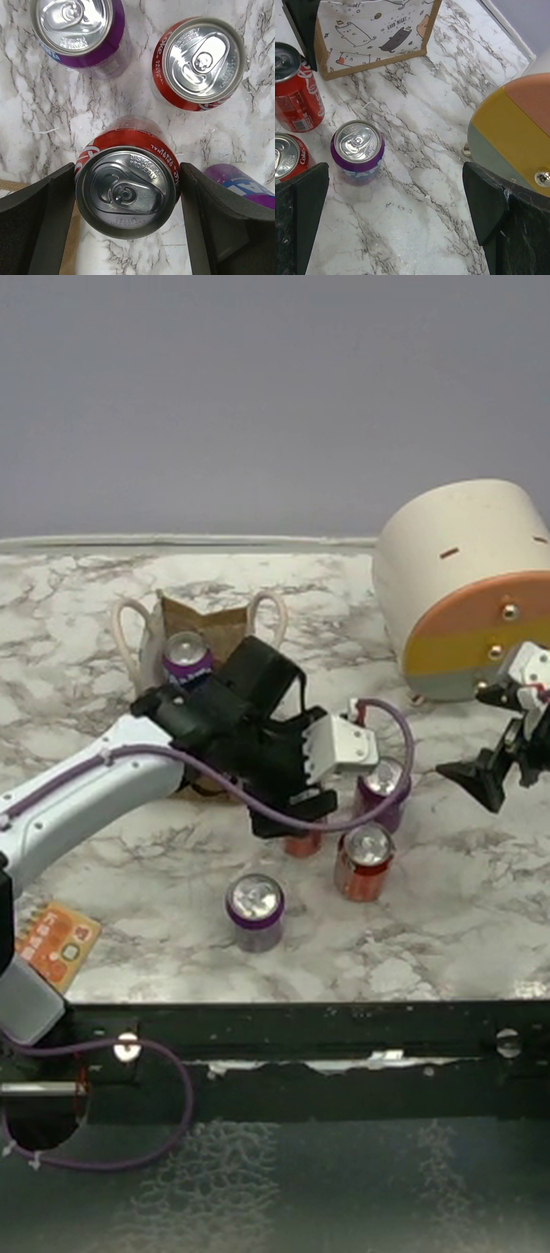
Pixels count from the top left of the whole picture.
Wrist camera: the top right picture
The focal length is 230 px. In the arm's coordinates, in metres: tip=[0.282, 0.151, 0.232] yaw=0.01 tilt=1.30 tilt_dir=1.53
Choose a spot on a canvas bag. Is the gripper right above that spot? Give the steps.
Canvas bag: pixel (376, 34)
Going straight down, the gripper lands at: (373, 207)
Offset right in the picture ≈ -0.012 m
Offset up in the picture ≈ 0.257 m
Picture right, in the arm's axes = (cos(yaw), sin(yaw)) = (cos(0.01), sin(0.01)) = (1.000, 0.010)
Picture up, in the arm's axes = (-sin(yaw), cos(yaw)) = (-0.010, 1.000)
Move = offset right × picture right + offset up × picture up = -0.012 × (1.000, 0.010) + 0.257 × (-0.010, 1.000) = (-0.015, 0.257) m
New position = tip + move = (0.282, 0.151) + (-0.015, 0.257) = (0.267, 0.408) m
Distance to move = √((-0.015)² + 0.257²) = 0.257 m
Lined up (within 0.02 m)? 0.257 ≥ 0.02, so no
